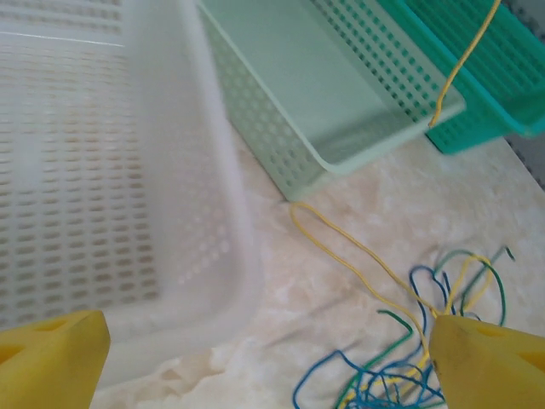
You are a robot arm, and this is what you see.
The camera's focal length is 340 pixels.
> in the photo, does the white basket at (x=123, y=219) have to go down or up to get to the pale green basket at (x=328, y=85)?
up
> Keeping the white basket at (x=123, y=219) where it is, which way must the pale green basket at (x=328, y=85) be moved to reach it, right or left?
left
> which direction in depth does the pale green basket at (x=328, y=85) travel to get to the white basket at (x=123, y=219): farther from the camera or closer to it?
closer
